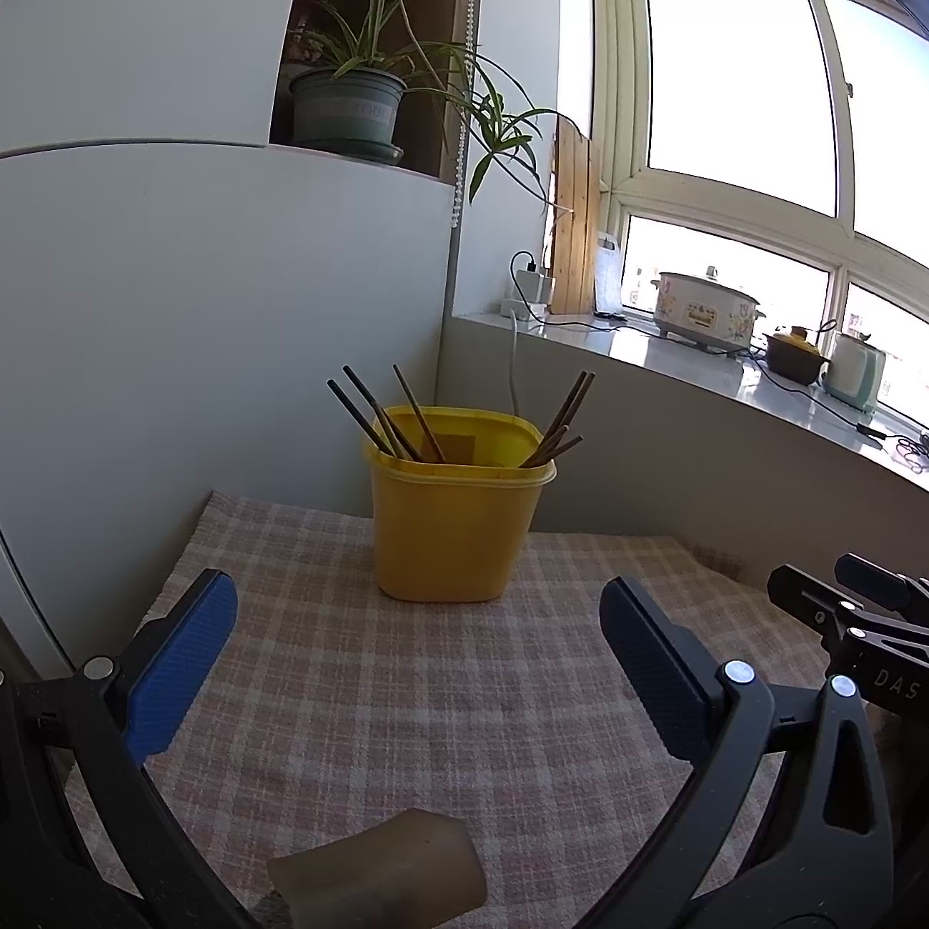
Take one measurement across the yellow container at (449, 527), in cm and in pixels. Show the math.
Physical span ≈ 16.9 cm
Opposite edges: (460, 409), (460, 602)
Span in the image = 602 − 409 = 193 px
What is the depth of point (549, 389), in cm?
56.3
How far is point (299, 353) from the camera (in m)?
0.471
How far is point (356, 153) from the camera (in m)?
0.420
